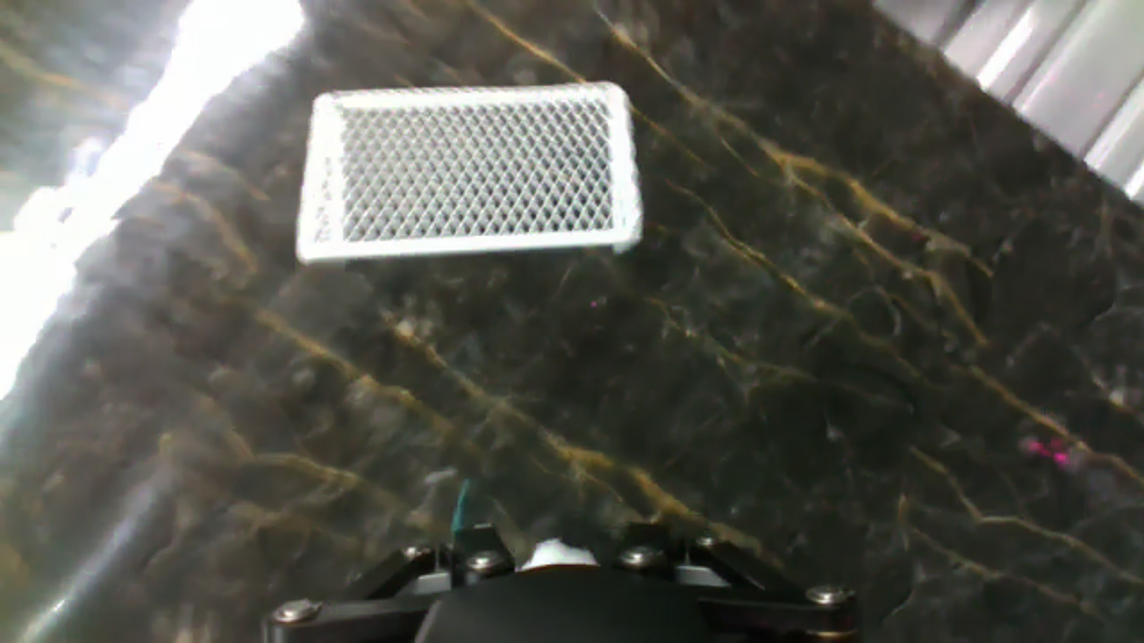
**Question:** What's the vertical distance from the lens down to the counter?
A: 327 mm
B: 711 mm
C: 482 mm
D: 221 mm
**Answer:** A: 327 mm

